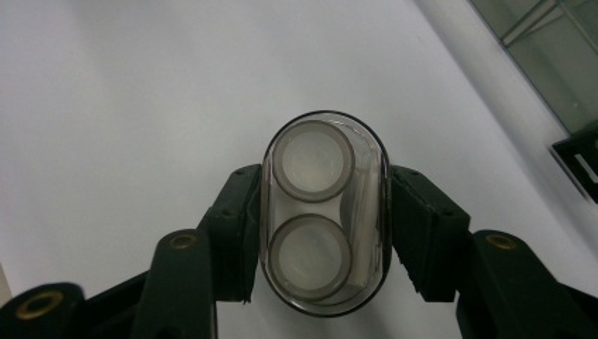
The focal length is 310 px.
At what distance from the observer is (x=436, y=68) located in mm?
132

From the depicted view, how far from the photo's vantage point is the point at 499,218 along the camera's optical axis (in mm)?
122

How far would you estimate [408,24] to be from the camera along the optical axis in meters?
0.14

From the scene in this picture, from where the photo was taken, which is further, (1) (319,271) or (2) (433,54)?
(2) (433,54)

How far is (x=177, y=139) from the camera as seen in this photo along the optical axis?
13.1 centimetres

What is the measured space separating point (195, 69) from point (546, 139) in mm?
152

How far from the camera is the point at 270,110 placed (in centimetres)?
13.2

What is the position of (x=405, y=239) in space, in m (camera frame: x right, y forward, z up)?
(0.028, 0.079, -0.018)

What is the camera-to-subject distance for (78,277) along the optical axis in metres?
0.12

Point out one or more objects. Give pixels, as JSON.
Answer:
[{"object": "small clear oval case", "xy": [325, 212]}]

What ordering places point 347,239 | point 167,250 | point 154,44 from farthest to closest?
point 154,44 → point 347,239 → point 167,250

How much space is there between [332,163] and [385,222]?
22 mm

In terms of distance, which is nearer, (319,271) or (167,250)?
(167,250)

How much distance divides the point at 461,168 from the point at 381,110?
40 millimetres

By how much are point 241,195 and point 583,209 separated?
135mm

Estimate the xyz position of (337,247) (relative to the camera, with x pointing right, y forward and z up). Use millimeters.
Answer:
(10, 81, -21)

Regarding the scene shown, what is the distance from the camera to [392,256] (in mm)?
118

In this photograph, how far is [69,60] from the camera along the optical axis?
13.8cm
